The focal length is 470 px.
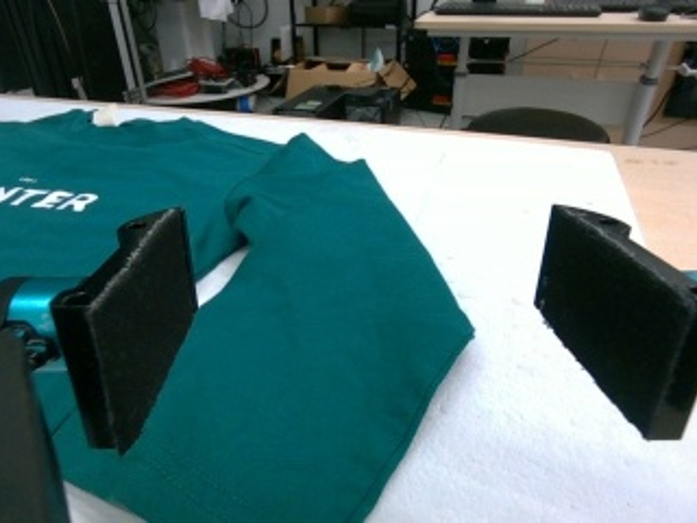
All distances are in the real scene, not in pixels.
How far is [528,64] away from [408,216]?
180.6cm

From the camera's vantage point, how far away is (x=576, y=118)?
1105 millimetres

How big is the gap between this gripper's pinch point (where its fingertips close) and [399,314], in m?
0.095

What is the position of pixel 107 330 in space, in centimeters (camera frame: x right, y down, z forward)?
(-3.8, 1.1, 7.2)

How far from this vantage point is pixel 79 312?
6.7 centimetres

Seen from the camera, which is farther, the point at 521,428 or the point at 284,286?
the point at 284,286

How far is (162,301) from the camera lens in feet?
0.305

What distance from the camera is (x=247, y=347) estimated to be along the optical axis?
18.9 cm

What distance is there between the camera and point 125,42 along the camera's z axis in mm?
1895

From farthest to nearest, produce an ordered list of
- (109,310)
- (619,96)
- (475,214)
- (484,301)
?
1. (619,96)
2. (475,214)
3. (484,301)
4. (109,310)

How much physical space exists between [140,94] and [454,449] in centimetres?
214.5

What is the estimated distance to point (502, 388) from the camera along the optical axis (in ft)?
0.579

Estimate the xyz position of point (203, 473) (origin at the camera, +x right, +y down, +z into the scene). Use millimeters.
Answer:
(-45, 65, 143)

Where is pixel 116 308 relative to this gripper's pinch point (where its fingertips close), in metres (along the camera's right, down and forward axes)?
(-0.042, -0.001, -0.037)

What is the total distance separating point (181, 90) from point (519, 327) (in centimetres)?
212.4

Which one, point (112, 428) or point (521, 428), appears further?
point (521, 428)

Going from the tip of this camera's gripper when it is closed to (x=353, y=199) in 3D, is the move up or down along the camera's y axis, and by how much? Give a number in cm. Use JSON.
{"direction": "up", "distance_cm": 4.8}

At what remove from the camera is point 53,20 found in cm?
166.7

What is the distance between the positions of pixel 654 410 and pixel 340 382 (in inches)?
4.41

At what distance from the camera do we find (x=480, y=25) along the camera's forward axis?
1.322 meters

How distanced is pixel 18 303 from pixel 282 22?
2863mm

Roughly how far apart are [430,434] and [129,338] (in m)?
0.113

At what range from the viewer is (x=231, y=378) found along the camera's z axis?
17.5cm

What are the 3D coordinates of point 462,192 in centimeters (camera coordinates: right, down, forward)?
(7.6, -4.6, 31.9)

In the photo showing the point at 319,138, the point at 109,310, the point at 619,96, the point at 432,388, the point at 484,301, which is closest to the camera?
the point at 109,310

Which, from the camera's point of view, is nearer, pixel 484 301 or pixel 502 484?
pixel 502 484

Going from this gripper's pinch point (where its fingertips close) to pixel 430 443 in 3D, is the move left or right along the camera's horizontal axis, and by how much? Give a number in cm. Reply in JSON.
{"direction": "right", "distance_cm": 2.3}
